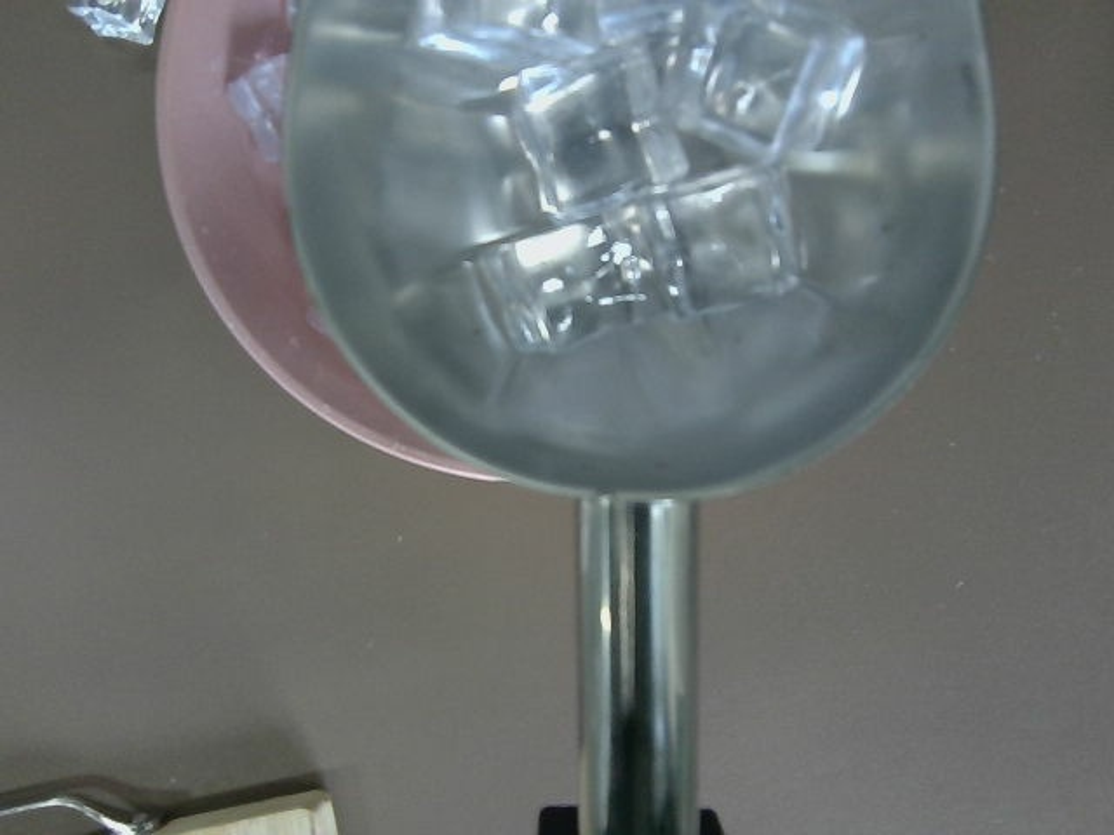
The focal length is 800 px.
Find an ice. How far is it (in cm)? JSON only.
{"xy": [768, 70], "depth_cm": 11.4}
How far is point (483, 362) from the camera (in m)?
0.108
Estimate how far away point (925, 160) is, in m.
0.113
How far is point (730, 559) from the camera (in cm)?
27.7
